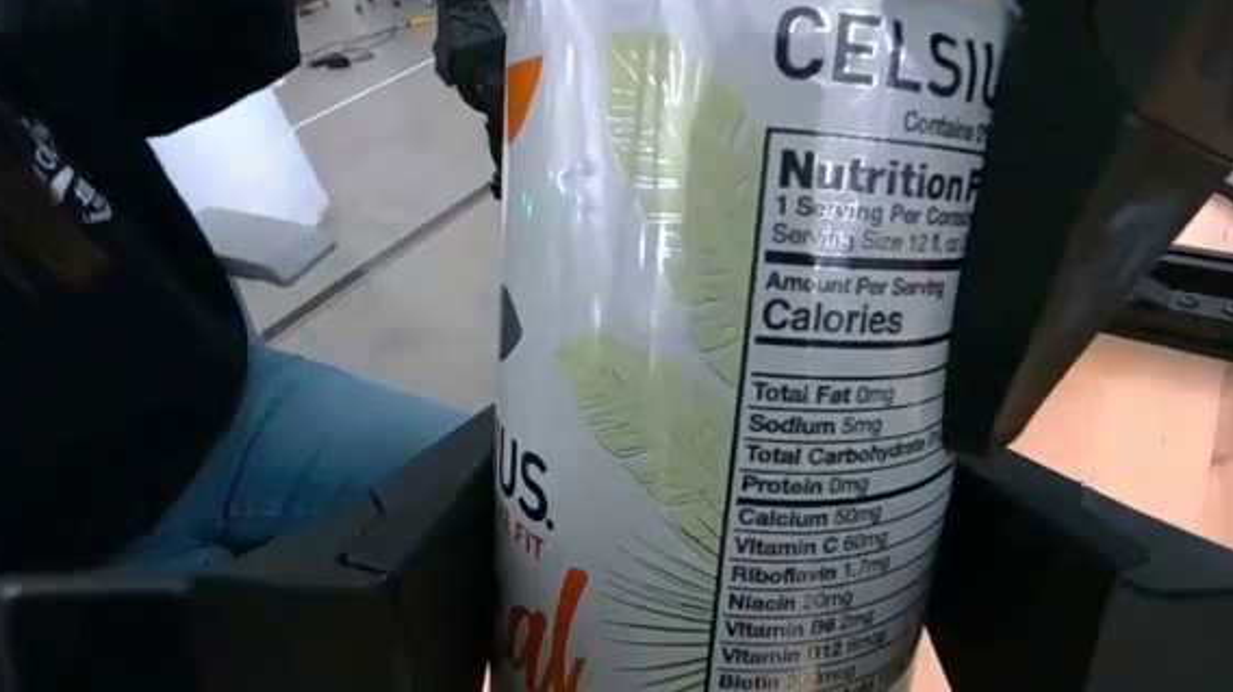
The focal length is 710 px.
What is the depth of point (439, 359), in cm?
177.6
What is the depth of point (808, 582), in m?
0.07
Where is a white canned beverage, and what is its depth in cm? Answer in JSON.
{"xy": [756, 48], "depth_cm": 6.0}
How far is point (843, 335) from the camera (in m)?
0.06
